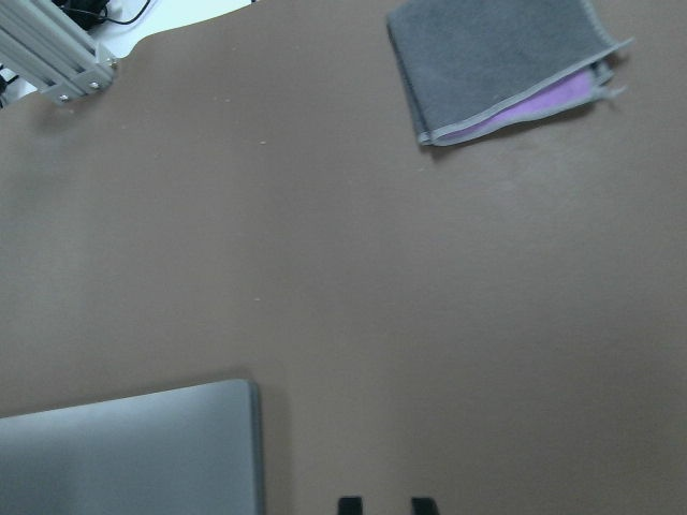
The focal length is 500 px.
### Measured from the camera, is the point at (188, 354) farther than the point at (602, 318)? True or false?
true

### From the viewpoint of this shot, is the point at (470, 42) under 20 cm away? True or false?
false

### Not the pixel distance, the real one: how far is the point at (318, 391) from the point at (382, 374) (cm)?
approx. 4.3 cm

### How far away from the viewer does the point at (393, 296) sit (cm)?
approx. 31.5 cm

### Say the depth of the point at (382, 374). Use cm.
approx. 30.3 cm

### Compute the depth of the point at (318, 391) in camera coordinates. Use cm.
approx. 31.3 cm

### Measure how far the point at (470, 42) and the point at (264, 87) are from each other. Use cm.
approx. 16.2 cm

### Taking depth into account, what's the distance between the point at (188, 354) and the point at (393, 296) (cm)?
approx. 15.2 cm

